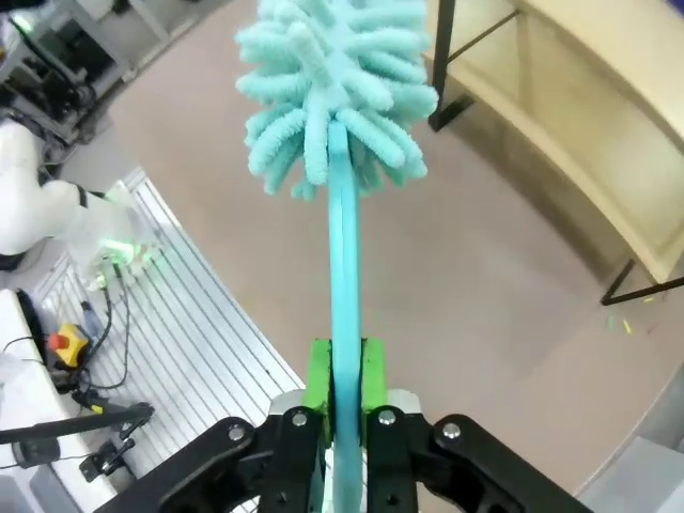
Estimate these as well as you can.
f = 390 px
Tell me the distance from the viewpoint to pixel (515, 270). Answer: 54.6cm
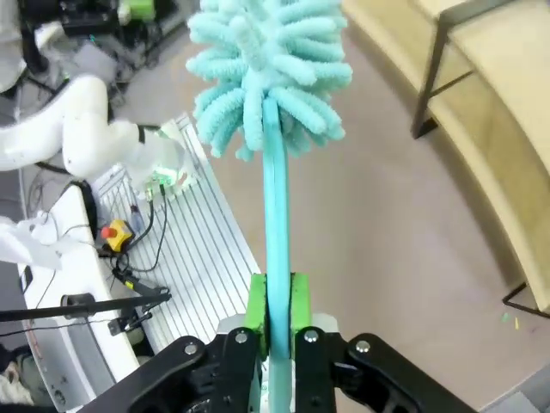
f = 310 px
Tell me the distance from the viewpoint to pixel (296, 109). Answer: 10.8cm
